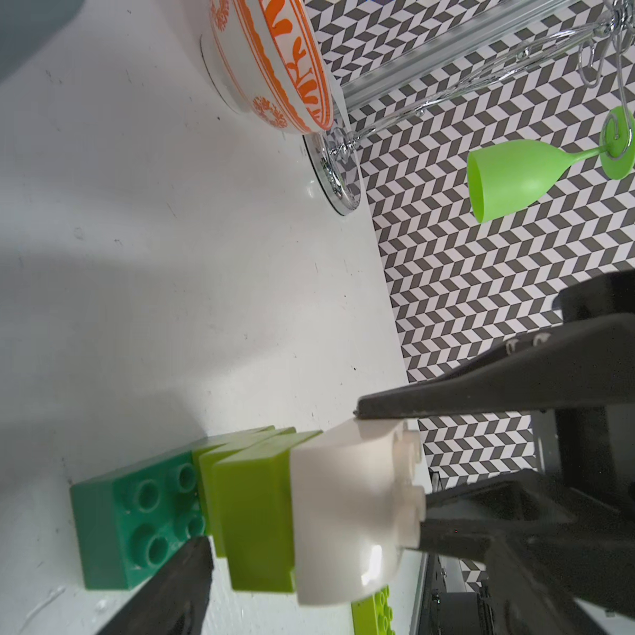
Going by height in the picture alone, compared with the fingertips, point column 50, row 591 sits lower.
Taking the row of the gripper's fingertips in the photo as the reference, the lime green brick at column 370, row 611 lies below it.
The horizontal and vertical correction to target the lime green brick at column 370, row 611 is 1 in to the right and 8 in down.
